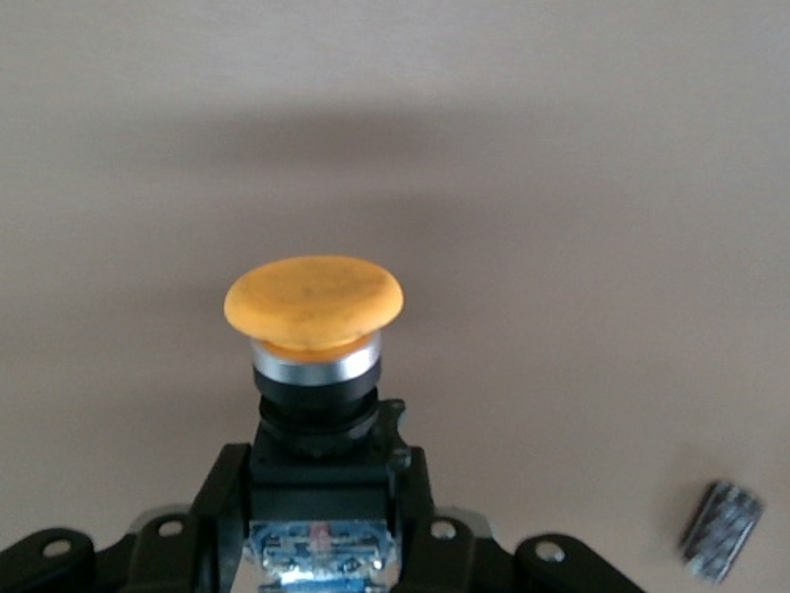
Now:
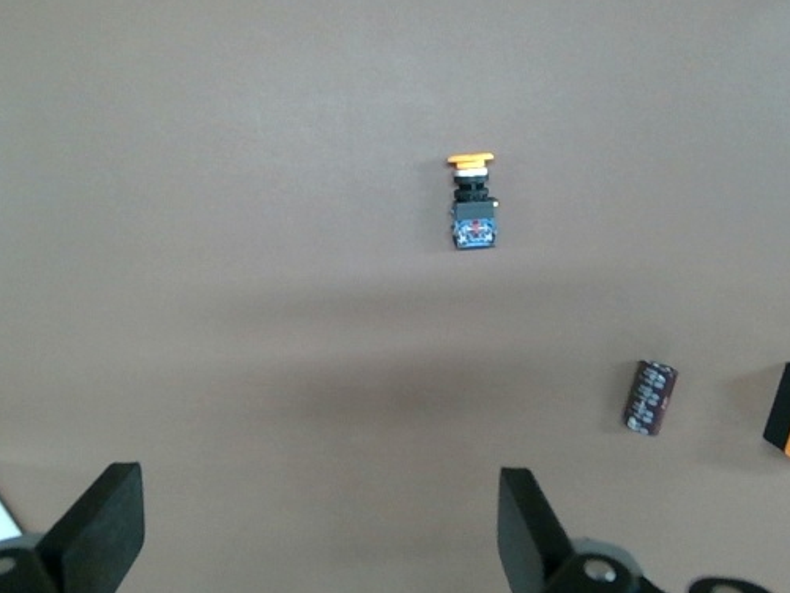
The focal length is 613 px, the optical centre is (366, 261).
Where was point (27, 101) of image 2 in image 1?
out of view
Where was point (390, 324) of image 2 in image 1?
hidden
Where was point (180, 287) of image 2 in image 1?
[75, 401]
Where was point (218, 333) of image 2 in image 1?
[137, 460]
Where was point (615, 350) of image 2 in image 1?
[680, 471]
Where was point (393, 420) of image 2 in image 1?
hidden
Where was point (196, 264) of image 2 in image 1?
[97, 369]
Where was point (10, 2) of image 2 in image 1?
out of view
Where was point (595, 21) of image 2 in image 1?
[717, 17]
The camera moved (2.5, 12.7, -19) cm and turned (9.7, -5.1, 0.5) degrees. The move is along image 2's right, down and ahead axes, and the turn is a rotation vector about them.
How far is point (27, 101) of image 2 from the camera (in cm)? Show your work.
In image 1: out of view, so can't triangulate
Estimated depth ≈ 54.4 cm
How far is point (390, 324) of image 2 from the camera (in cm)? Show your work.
In image 1: hidden, so can't triangulate
Estimated depth ≈ 55.9 cm
